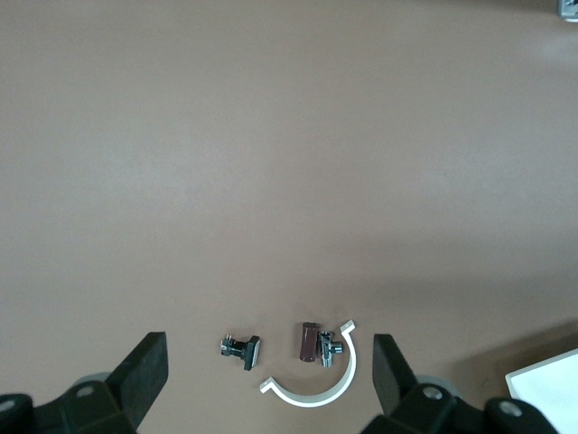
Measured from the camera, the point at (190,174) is 60cm away.
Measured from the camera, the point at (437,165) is 61cm away.
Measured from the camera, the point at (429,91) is 60cm away.
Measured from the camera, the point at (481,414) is 10cm away.
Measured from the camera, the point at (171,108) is 59cm away.
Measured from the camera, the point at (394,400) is 12cm away.
